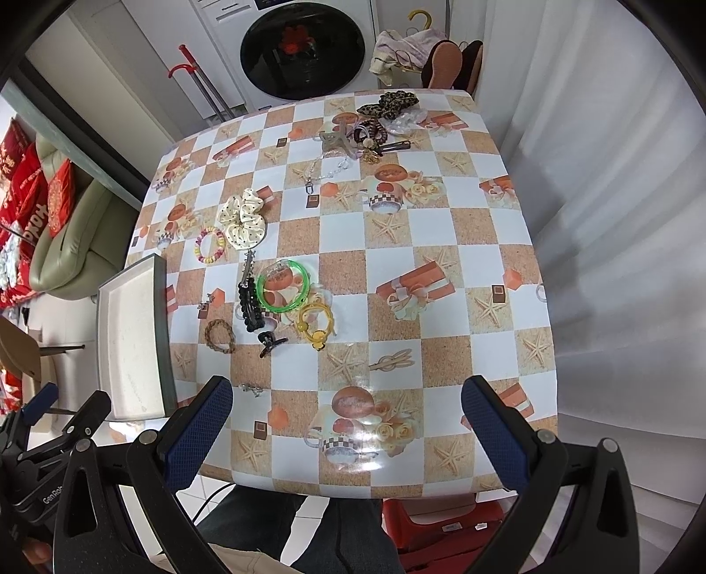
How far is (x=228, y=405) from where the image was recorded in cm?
10.9

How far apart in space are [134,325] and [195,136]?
0.496m

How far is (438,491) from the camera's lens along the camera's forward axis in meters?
0.277

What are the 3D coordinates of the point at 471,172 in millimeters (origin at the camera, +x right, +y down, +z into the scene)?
(215, -222, 394)

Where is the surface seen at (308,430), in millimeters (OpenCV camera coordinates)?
(-49, 170, 329)

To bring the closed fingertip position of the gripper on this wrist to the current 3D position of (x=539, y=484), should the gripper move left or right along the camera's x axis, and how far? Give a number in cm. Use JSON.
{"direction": "right", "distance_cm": 5.1}

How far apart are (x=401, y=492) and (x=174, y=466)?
0.321 meters

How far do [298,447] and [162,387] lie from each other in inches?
9.26

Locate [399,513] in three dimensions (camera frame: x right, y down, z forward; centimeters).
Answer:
(16.4, 65.2, 63.9)

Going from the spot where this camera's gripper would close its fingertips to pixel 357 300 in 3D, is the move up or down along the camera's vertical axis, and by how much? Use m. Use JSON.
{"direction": "up", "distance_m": 0.038}

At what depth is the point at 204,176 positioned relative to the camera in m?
0.486

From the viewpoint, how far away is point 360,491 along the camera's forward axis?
0.961 feet

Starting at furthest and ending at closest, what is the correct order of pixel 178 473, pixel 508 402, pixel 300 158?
pixel 300 158 > pixel 508 402 > pixel 178 473

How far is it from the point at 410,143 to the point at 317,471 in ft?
1.775

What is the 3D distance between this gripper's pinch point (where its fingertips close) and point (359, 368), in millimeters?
220

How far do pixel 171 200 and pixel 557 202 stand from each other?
924mm

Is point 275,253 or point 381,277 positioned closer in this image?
point 381,277

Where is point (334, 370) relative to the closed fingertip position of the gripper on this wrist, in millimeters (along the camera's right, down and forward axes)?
(-16, 53, 218)

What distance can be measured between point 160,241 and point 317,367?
421mm

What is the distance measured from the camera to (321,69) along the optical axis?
796 millimetres

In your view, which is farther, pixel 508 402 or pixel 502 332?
pixel 502 332

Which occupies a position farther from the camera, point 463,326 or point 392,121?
point 392,121

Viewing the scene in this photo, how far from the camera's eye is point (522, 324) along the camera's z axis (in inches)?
12.61

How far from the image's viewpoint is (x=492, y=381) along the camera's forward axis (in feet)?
1.014

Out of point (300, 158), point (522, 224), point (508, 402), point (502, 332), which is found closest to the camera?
point (508, 402)

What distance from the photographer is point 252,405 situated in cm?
35.0

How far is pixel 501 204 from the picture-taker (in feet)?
1.219
